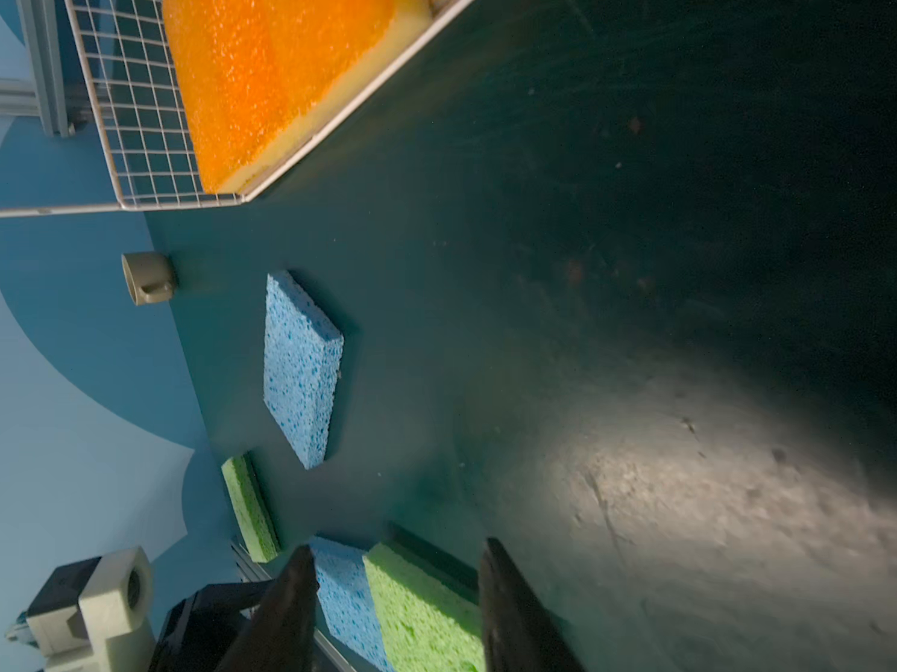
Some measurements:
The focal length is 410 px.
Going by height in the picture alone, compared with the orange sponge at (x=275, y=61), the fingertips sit lower.
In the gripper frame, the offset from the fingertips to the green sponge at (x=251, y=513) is 0.15 m to the left, 0.29 m down and 0.26 m forward.
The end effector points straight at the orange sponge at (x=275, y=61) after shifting 0.04 m to the left and 0.10 m up.
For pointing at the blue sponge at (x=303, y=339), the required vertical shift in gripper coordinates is down.
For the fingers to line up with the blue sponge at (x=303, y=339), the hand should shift 0.05 m to the left.
